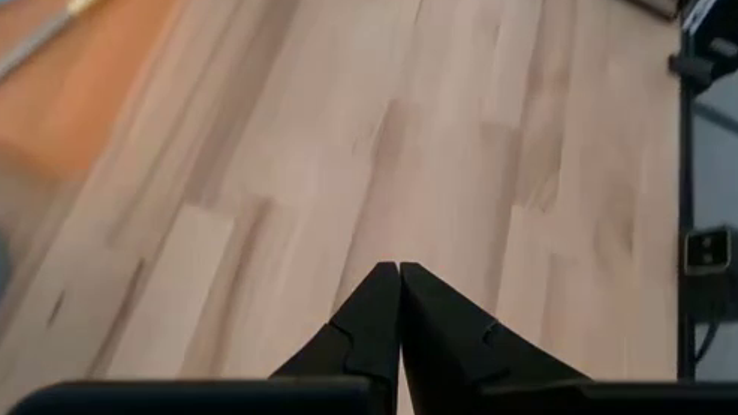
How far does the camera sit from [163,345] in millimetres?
335

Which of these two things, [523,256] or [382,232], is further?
[523,256]

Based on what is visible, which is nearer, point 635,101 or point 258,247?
point 258,247

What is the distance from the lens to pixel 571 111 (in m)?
0.52

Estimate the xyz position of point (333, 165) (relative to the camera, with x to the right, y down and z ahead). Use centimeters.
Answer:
(-3.1, -3.6, 41.5)

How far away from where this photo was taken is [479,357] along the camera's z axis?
0.211 feet

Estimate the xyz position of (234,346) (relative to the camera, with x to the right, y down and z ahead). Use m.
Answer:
(-0.098, 0.101, 0.348)

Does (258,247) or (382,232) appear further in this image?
(382,232)

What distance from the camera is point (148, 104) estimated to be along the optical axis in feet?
1.25

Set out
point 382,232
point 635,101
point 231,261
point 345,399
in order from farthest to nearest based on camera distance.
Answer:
point 635,101, point 382,232, point 231,261, point 345,399

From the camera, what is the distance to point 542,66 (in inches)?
20.65

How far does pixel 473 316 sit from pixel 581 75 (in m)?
0.54

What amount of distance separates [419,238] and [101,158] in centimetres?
26.1

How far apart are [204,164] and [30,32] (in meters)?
0.17

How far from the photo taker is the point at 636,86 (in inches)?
22.13

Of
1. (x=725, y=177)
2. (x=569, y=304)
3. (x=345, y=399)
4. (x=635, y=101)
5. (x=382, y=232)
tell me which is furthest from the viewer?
(x=725, y=177)

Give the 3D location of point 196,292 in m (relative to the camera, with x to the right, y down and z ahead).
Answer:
(-0.126, 0.062, 0.351)

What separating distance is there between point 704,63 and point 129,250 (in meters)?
0.67

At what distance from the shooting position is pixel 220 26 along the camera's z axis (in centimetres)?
42.2

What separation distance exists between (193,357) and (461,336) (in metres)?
0.31

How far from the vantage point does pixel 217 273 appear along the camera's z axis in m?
0.36

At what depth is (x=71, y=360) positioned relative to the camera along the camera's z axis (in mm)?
314

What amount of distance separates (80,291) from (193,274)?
0.08 meters
